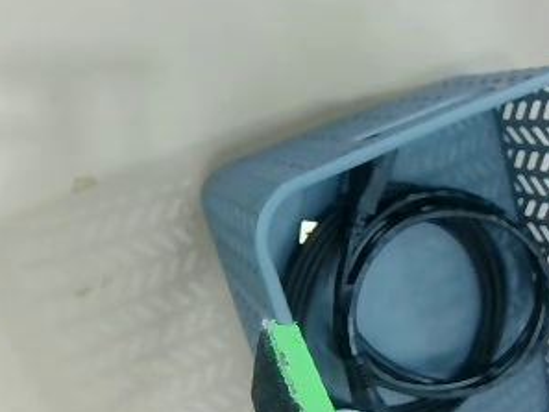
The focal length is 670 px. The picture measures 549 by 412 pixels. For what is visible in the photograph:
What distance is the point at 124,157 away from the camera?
352mm

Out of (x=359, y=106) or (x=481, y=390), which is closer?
(x=359, y=106)

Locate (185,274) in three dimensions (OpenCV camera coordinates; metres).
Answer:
(-0.050, 0.039, 0.374)

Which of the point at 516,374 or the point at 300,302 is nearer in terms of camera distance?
the point at 300,302

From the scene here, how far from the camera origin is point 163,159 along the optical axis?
1.178ft

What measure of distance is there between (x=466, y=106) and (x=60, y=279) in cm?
22.8

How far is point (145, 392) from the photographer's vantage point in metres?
0.377

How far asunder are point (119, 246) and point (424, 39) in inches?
8.72

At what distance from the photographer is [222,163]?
0.370 m

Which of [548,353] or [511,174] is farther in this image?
[548,353]

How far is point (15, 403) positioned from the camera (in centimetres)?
35.2

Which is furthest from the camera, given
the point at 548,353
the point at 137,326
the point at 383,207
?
the point at 548,353

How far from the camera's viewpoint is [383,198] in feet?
1.341

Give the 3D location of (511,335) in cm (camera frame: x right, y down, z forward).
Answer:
(17.0, 9.6, 45.9)

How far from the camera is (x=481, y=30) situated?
41.3 centimetres

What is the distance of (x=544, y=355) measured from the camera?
1.557ft

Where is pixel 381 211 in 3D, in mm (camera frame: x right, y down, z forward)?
(65, 4, 405)

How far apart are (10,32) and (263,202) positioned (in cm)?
17.2

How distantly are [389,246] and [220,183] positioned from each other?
128 mm

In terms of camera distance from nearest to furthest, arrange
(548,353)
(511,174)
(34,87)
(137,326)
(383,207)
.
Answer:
(34,87)
(137,326)
(383,207)
(511,174)
(548,353)

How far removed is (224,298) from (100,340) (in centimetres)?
7.5

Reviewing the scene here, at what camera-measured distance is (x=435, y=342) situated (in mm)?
441

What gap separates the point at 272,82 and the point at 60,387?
21.2 cm
